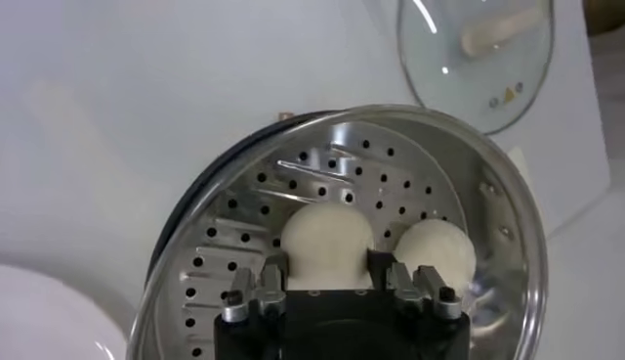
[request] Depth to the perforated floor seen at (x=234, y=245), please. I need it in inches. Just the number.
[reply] 9.3
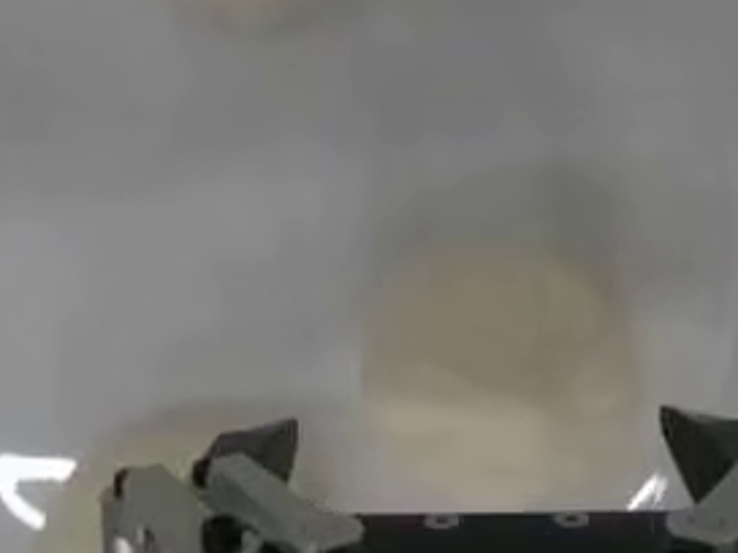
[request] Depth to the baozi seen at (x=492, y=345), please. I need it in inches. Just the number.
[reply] 10.9
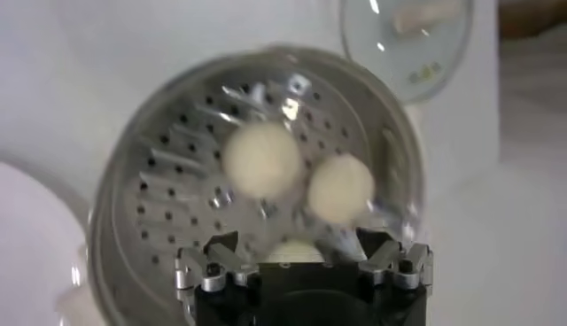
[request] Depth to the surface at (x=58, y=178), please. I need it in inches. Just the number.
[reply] 14.1
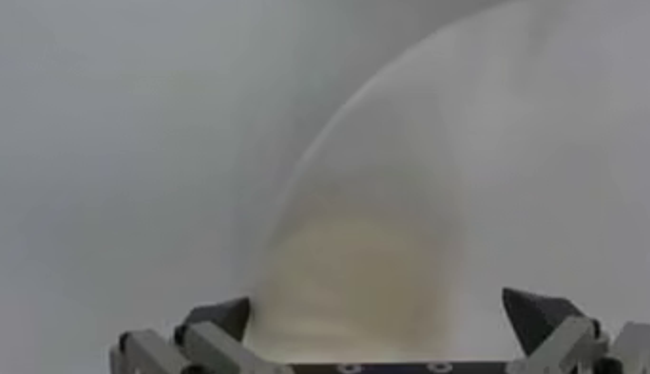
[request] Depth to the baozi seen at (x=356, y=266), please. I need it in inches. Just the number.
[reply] 10.0
